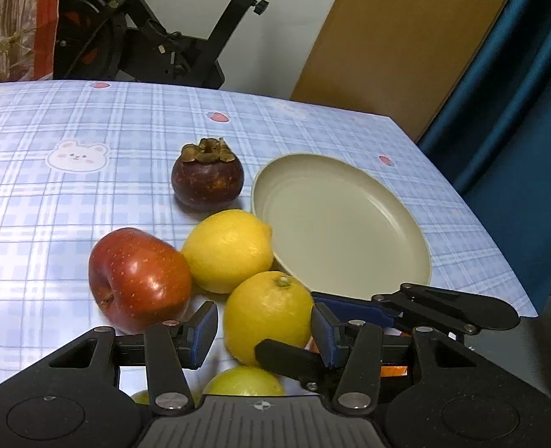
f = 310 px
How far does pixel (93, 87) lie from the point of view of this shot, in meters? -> 0.339
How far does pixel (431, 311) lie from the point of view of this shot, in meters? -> 0.162
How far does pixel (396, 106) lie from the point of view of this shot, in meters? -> 0.628
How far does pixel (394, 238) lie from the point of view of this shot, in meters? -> 0.326
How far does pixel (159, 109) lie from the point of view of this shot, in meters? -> 0.347
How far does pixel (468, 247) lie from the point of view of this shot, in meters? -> 0.393
